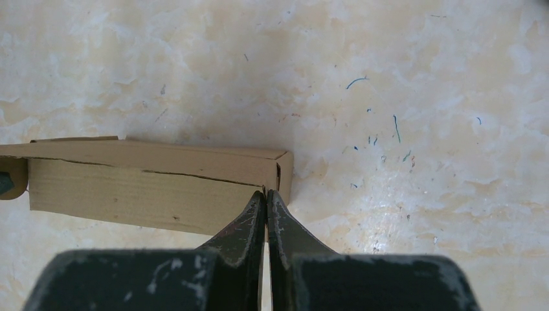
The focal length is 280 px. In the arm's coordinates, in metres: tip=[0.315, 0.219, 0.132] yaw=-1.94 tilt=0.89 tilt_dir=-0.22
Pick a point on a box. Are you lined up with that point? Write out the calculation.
Box: pixel (172, 187)
Spot straight below the gripper: (289, 181)
Gap right in the picture ~ -0.068 m
Gap up in the picture ~ 0.001 m
Picture right, in the arm's axes = (cos(yaw), sin(yaw)) = (cos(-1.94), sin(-1.94)) = (-0.361, -0.933)
Picture up, in the arm's axes = (-sin(yaw), cos(yaw)) = (0.933, -0.361)
Move = gap right * picture right + gap up * picture up = -0.068 * (-0.361, -0.933) + 0.001 * (0.933, -0.361) = (0.025, 0.063) m
Goal = tip + move = (0.315, 0.219) + (0.025, 0.063) = (0.340, 0.282) m
Distance to move = sqrt(0.025**2 + 0.063**2) = 0.068 m
Lined up (within 0.02 m)? 0.068 >= 0.02, so no
